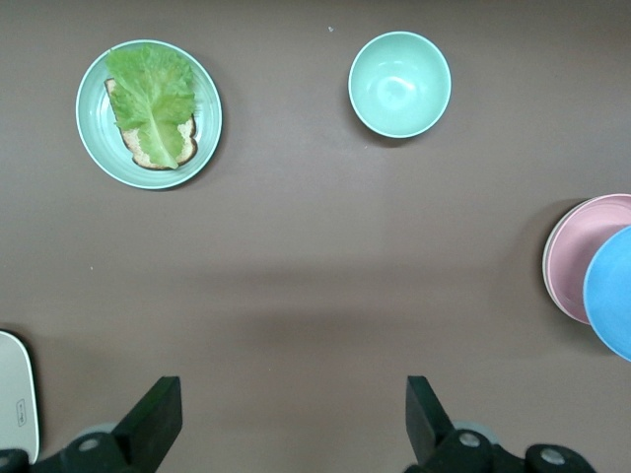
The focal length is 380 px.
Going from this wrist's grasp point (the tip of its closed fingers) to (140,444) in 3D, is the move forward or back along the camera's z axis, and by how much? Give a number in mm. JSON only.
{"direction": "back", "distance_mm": 47}

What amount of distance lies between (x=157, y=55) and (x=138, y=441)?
53.3 centimetres

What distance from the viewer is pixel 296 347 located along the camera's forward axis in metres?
0.587

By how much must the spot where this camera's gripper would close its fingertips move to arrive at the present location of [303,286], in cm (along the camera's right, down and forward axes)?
(-1.3, 0.6, 41.2)

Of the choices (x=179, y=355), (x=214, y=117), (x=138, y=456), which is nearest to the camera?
(x=138, y=456)

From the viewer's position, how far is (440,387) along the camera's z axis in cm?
59.9

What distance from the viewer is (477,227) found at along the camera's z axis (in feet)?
1.875

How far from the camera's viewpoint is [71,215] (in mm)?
559

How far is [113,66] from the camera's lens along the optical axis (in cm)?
50.7

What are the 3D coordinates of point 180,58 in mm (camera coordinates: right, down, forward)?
(-188, -249, 518)

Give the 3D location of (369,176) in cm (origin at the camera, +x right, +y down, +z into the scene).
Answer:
(7.4, -9.4, 56.0)

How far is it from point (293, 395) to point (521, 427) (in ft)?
1.215

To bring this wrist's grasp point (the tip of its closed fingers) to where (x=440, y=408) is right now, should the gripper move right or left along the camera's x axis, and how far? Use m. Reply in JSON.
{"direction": "right", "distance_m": 0.050}

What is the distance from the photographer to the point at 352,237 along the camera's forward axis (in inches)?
22.41

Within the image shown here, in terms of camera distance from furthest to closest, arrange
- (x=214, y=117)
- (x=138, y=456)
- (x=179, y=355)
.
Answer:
1. (x=179, y=355)
2. (x=214, y=117)
3. (x=138, y=456)

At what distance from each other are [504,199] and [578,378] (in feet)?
1.032

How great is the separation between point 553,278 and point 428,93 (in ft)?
1.076

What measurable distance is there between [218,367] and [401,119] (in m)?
0.459

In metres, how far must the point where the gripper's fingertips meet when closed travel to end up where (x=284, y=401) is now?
0.475

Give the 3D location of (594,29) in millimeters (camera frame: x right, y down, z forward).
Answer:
(393, -302, 541)

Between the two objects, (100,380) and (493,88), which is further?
(100,380)

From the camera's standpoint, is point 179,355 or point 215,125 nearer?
point 215,125

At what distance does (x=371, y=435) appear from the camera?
606mm

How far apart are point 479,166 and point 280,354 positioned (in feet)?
1.352

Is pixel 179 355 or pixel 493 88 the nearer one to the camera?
pixel 493 88

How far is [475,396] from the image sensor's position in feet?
1.975

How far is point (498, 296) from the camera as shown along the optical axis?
0.584m
